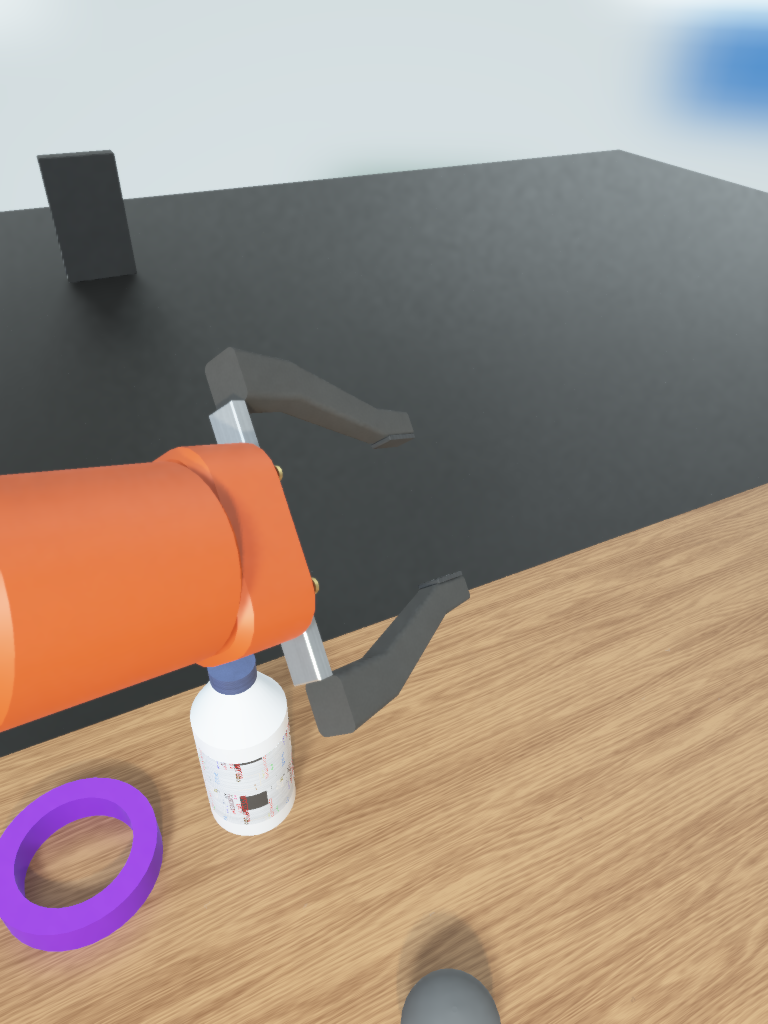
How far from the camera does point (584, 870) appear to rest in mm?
505

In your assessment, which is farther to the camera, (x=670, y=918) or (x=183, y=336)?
(x=183, y=336)

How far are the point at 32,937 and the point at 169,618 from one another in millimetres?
413

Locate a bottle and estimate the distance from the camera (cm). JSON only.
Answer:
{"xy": [244, 747], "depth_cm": 45.8}

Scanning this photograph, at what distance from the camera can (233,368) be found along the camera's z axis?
0.221 meters

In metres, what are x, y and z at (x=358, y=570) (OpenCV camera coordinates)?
(-0.060, 0.138, 1.697)

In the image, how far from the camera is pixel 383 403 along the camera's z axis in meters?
2.334

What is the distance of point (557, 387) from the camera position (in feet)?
8.019

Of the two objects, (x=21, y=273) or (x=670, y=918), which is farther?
(x=21, y=273)

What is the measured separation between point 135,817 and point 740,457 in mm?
2059

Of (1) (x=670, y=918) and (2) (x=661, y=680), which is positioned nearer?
(1) (x=670, y=918)

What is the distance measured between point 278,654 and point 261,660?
3.7 cm

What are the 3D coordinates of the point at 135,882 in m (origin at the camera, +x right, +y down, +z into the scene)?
(-0.162, 0.242, 0.470)

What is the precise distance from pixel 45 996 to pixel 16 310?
295.8 centimetres

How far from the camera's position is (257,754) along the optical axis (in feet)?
1.530

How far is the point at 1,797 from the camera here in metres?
0.541

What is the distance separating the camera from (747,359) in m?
2.646

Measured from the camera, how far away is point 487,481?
1.996m
